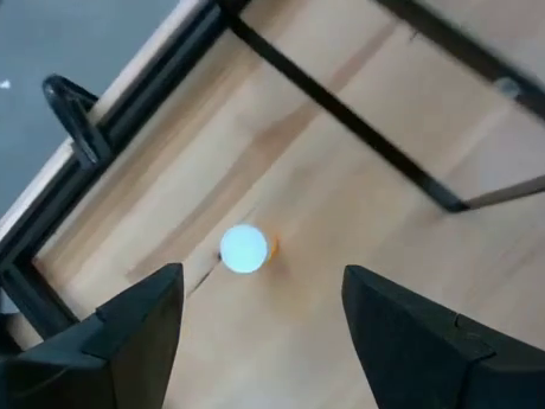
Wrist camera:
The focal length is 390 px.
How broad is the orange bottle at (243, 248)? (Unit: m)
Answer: Around 0.027 m, I'd say.
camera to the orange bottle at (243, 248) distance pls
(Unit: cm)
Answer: The orange bottle at (243, 248) sits about 20.6 cm away.
